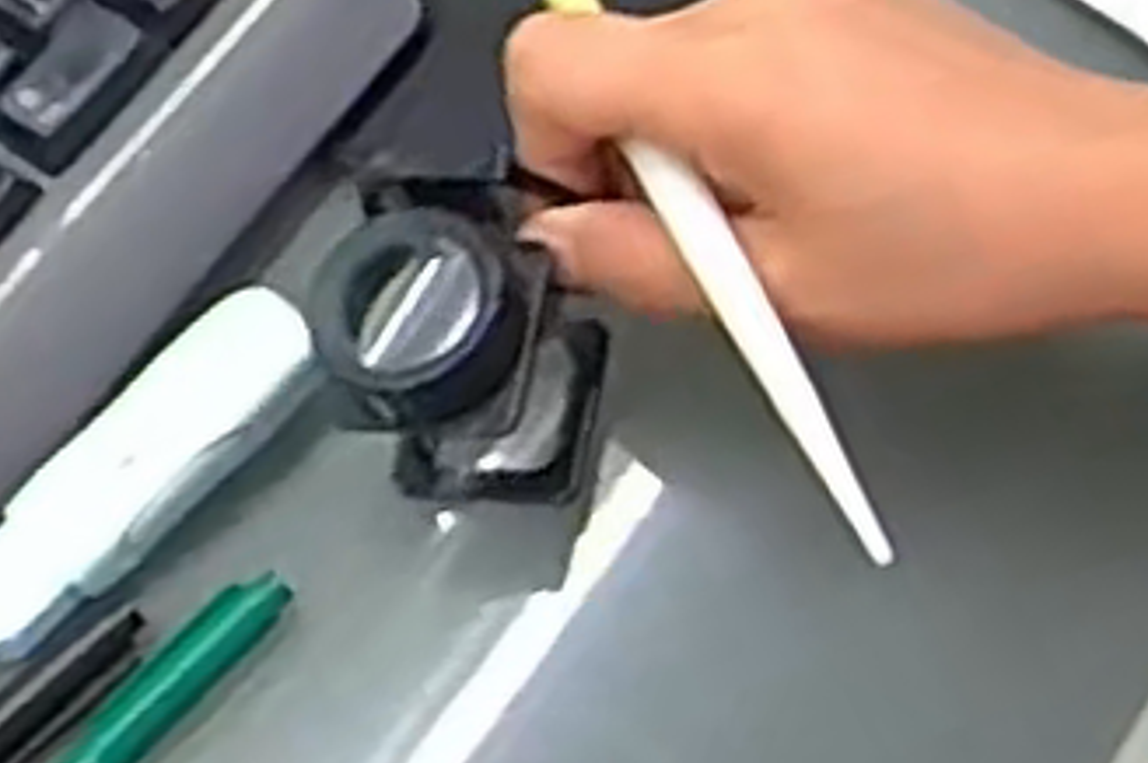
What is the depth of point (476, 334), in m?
0.38
